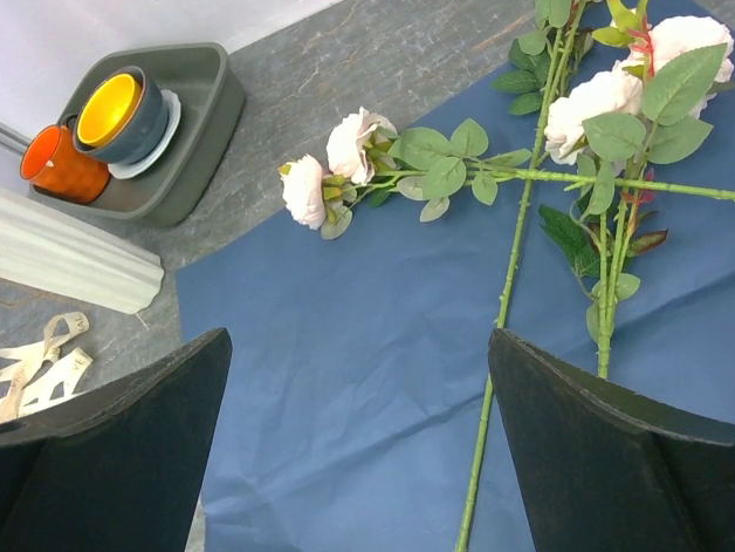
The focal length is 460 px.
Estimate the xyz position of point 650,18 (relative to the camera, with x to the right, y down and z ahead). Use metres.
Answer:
(0.238, -0.217, 0.383)

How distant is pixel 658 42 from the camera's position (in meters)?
0.310

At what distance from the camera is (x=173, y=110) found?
63.3 centimetres

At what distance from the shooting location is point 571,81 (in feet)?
1.282

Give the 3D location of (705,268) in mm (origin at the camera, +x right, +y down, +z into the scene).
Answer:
(224, -5, 301)

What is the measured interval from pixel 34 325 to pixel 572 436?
77.0 centimetres

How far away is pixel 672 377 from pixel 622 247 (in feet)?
0.291

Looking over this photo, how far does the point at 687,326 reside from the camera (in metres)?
0.296

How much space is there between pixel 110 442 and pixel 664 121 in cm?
34.7

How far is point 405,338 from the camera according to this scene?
1.260 ft

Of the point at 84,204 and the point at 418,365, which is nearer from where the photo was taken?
the point at 418,365

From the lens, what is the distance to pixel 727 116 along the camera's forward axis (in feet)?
1.077

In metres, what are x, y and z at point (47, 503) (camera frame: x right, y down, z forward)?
(-0.045, 0.032, 0.064)

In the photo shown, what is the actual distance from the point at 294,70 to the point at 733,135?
0.468 meters

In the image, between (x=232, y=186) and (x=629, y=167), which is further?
(x=232, y=186)

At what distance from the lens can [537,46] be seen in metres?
0.419

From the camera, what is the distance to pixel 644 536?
0.230 ft

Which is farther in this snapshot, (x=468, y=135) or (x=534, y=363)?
(x=468, y=135)

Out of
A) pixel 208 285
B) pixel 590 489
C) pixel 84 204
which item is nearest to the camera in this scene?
pixel 590 489

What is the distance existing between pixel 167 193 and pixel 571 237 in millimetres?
428

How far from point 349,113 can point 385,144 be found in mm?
116

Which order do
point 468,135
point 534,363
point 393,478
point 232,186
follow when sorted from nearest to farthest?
point 534,363 < point 393,478 < point 468,135 < point 232,186

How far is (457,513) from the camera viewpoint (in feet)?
1.049
